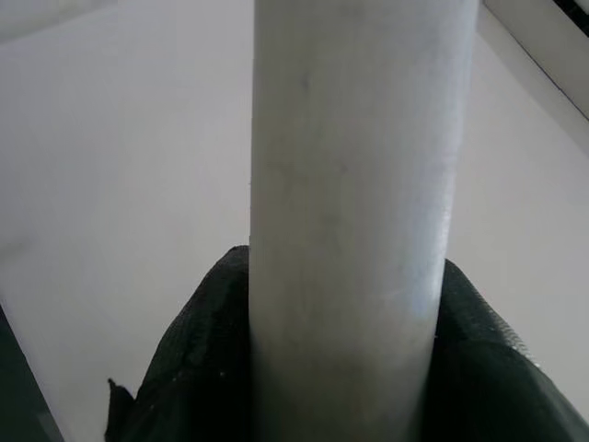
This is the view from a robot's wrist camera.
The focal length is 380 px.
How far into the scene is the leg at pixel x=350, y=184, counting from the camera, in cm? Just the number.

5.3

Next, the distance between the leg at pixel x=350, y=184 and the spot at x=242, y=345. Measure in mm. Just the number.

32

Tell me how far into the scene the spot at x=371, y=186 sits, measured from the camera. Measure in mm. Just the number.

53

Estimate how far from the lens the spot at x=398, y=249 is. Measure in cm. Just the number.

5.4

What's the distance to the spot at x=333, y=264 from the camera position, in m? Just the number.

0.054

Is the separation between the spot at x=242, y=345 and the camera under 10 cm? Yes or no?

yes

